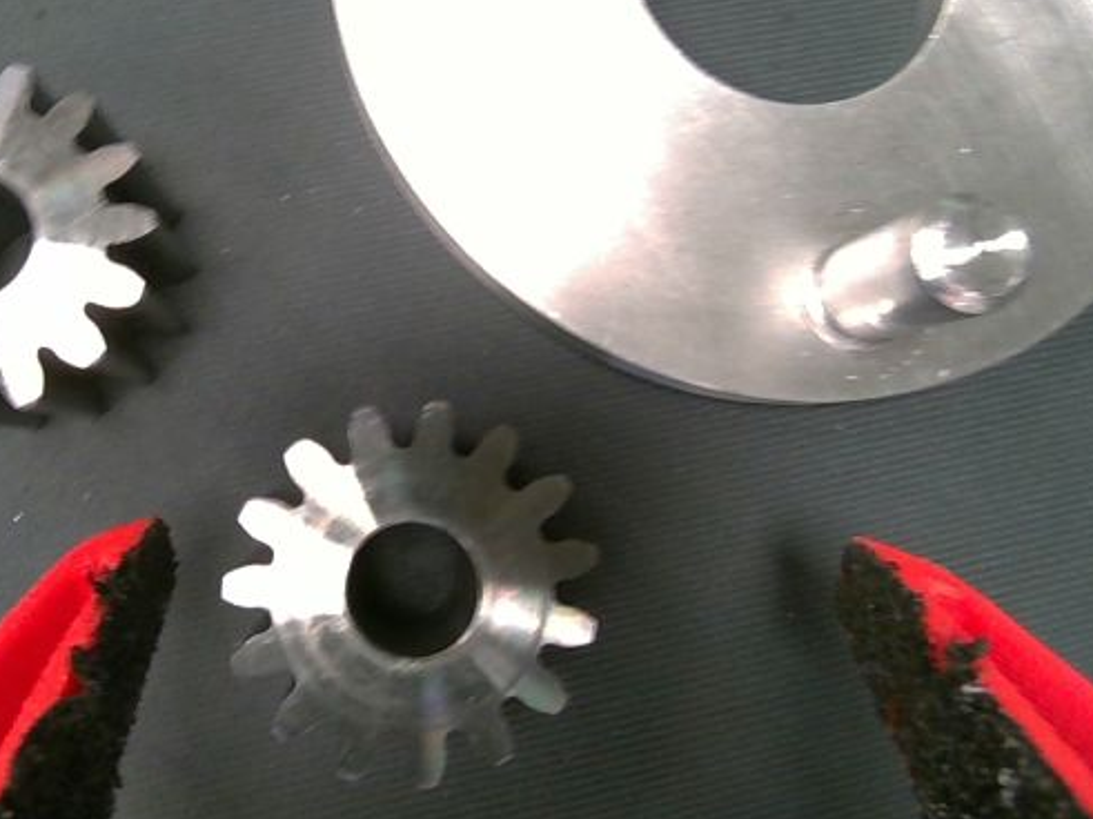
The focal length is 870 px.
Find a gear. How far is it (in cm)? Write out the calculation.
Position in the image: (390, 668)
Edge pixels: (223, 595), (555, 595)
Size in the image = 555 - 223 = 332 px
True size: about 3.8 cm
Distance from the camera = focal length * true size / size in the image = 870 * 3.8 / 332 = 10.0 cm
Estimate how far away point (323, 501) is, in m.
0.101
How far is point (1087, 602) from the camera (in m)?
0.125
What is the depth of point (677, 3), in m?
0.133
